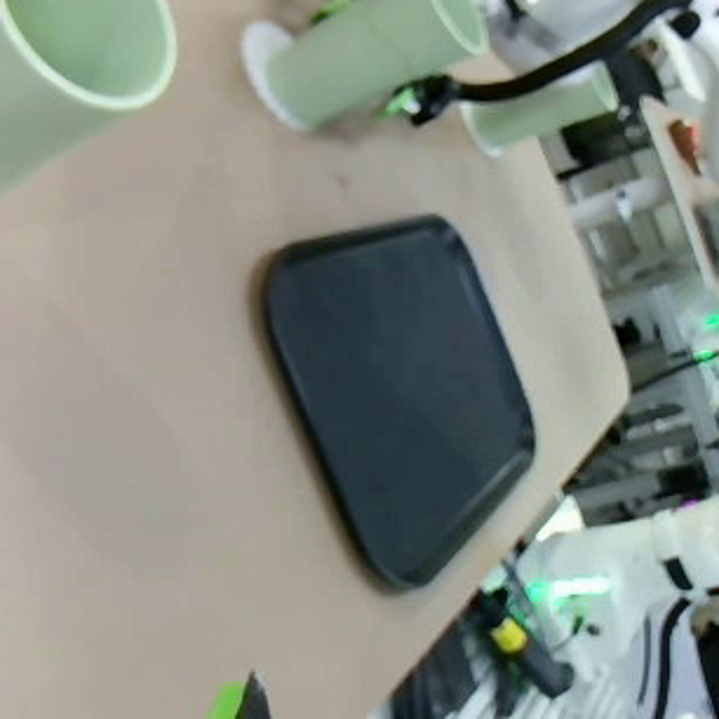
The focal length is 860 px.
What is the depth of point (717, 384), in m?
2.360
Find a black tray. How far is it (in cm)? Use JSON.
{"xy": [391, 355], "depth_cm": 68.7}
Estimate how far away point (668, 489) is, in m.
2.735
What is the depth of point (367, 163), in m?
0.743
